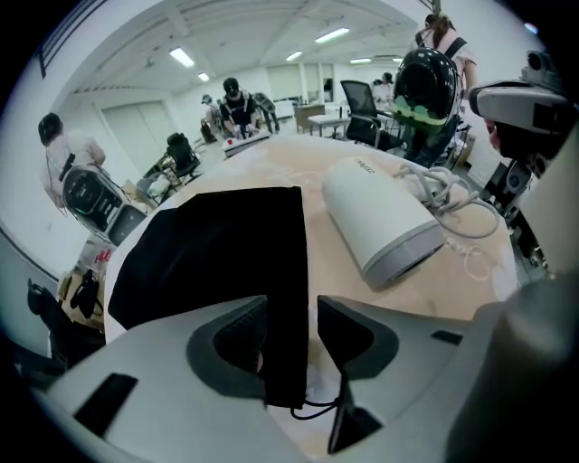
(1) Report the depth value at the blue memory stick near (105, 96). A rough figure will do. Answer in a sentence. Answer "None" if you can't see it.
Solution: None
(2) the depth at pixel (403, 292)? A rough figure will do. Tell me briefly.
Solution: Maybe 104 mm.
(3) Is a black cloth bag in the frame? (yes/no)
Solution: Yes
